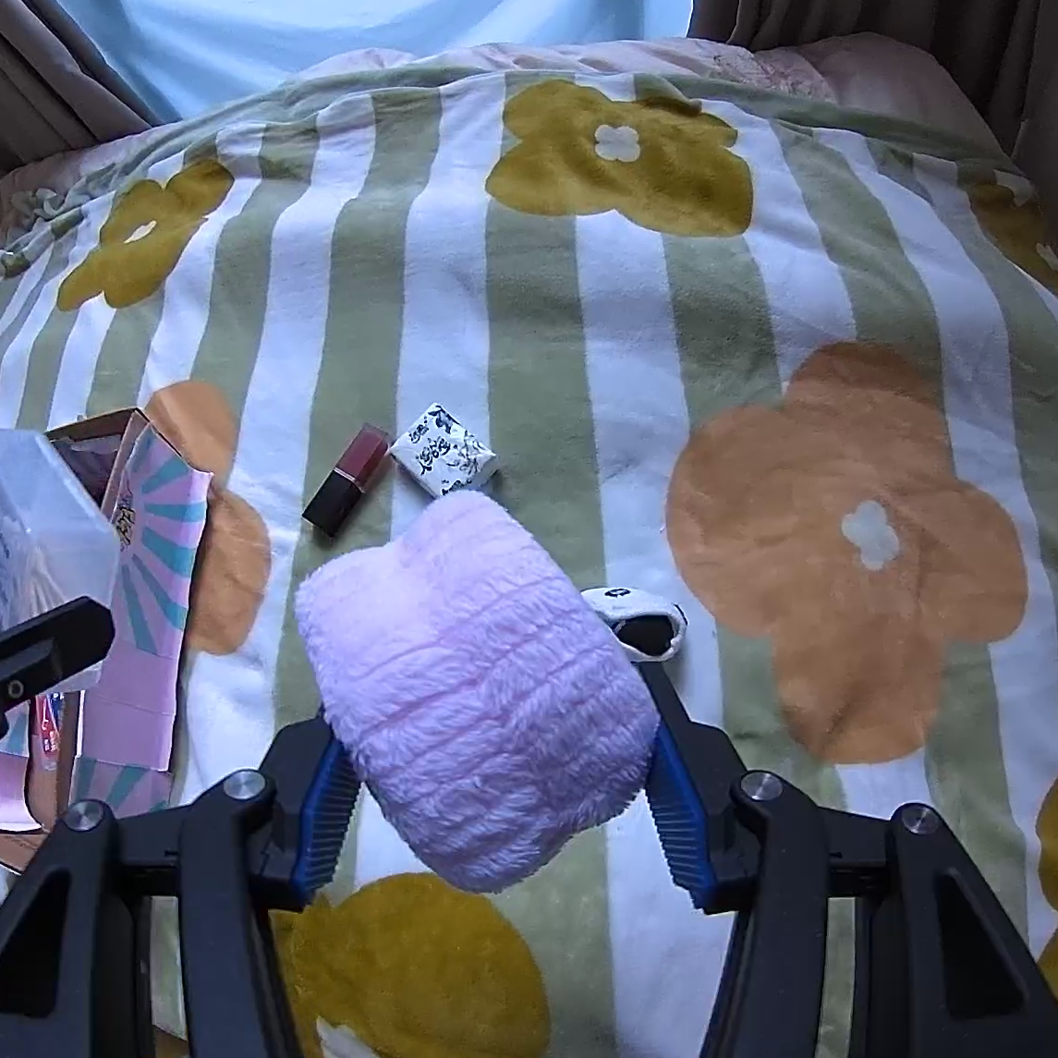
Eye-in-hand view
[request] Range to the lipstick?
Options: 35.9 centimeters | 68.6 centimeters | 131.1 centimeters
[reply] 35.9 centimeters
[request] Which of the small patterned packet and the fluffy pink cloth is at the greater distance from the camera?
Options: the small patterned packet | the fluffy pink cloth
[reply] the small patterned packet
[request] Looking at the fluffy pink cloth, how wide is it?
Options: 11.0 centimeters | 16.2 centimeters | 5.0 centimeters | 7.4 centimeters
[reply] 5.0 centimeters
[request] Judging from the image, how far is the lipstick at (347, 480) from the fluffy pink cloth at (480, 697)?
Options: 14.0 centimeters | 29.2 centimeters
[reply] 29.2 centimeters
